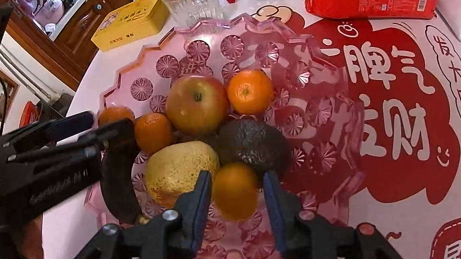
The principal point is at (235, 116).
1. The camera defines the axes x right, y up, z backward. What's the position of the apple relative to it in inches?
-1.5, 0.7, -7.5
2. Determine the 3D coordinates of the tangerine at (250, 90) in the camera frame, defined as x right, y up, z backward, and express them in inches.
0.5, 1.2, -7.5
